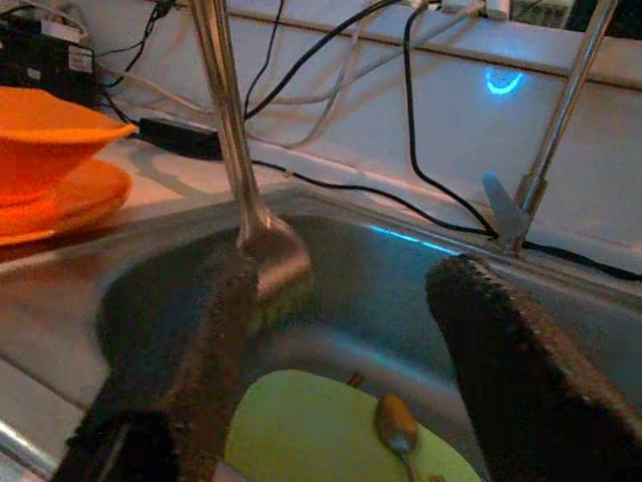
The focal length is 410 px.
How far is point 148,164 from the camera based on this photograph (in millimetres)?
468

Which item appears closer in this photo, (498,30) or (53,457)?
(53,457)

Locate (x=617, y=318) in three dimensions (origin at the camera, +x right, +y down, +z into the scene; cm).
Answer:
(28.1, 7.6, 37.5)

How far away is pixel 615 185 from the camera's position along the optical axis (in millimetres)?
442

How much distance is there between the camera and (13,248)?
21.6cm

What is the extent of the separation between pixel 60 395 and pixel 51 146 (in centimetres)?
15.1

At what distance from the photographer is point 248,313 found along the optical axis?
92 millimetres

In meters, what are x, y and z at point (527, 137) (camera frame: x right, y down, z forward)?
(0.234, -0.115, 0.451)

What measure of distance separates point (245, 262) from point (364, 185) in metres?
0.459

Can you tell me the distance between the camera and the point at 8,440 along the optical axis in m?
0.115

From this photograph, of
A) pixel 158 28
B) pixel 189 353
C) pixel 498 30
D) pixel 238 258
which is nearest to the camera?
pixel 189 353

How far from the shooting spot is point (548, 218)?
0.479 m

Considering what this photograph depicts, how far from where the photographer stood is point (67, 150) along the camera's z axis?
0.234 metres

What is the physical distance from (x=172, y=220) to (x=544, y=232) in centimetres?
41.8

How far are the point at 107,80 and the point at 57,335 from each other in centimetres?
64.1

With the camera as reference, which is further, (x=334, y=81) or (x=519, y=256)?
(x=334, y=81)

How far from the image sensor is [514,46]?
42.9 centimetres

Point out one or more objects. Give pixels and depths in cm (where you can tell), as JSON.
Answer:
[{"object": "metal spoon", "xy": [271, 263]}, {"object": "green plate", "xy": [301, 431], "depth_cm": 34.7}]
